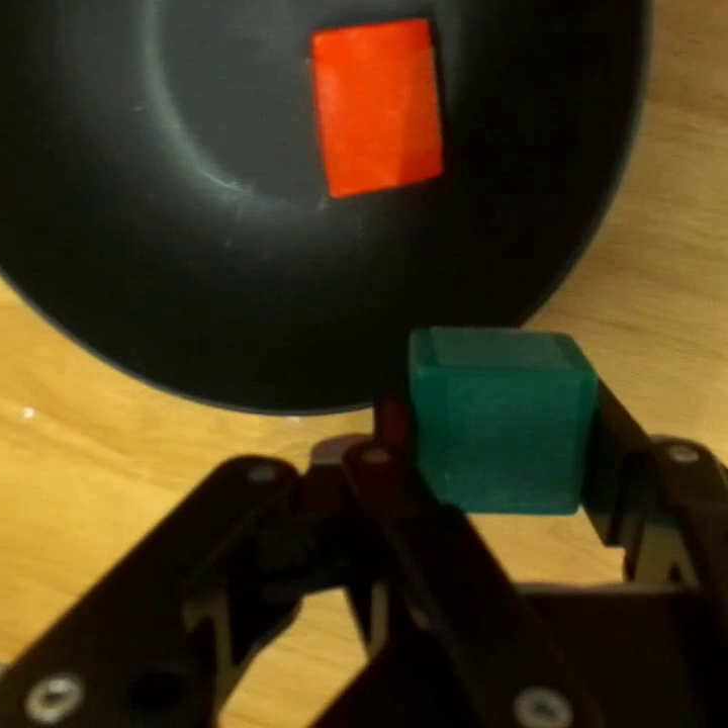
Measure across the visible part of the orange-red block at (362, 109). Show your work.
Actual size: about 3.8 cm
Edge pixels: (316, 116), (438, 100)
Size in pixels = sqrt((438 - 316)^2 + (116 - 100)^2) = 123 px
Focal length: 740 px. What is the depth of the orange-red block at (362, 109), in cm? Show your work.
Depth = focal length * actual size / size in pixels = 740 * 3.8 / 123 = 22.9 cm
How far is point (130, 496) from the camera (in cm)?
32.0
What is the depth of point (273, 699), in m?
0.378
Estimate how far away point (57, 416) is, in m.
0.310
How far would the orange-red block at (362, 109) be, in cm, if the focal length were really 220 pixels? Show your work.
Depth = focal length * actual size / size in pixels = 220 * 3.8 / 123 = 6.8 cm
